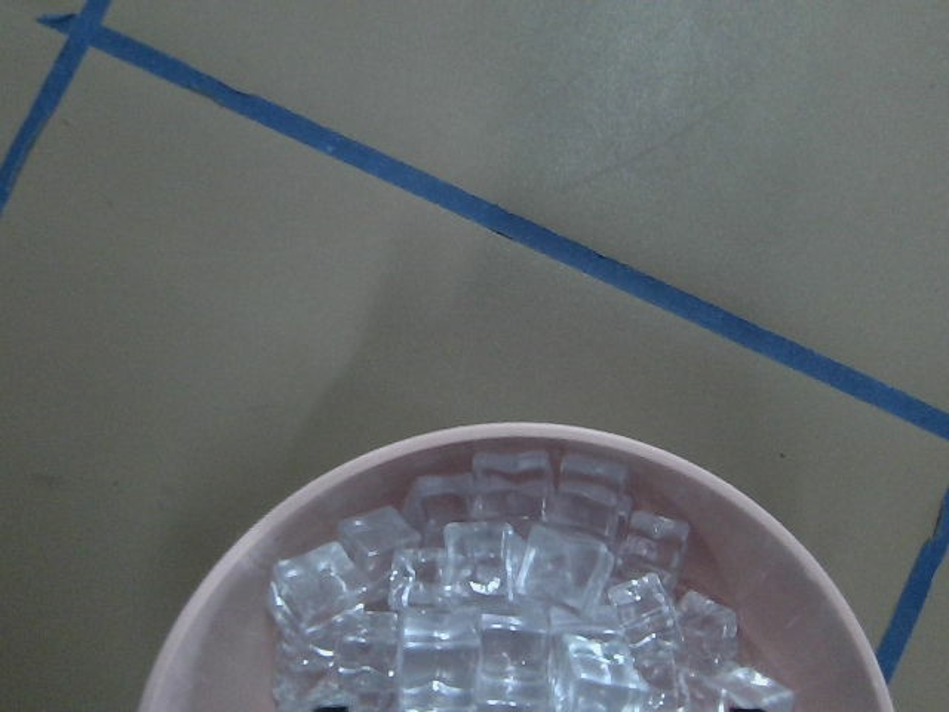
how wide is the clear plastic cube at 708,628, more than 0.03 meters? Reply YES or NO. NO
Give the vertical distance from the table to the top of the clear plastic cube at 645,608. Its top is 0.055 meters up.
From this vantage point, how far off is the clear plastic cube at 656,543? It's roughly 0.229 meters from the lens.
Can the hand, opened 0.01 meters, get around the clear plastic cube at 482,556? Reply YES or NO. NO
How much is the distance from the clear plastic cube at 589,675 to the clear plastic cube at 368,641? They're about 0.071 meters apart.
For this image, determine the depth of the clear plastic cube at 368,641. It's roughly 0.223 meters from the lens.
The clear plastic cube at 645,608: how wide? The clear plastic cube at 645,608: about 0.019 meters.
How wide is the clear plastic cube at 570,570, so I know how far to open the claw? Roughly 0.026 meters.
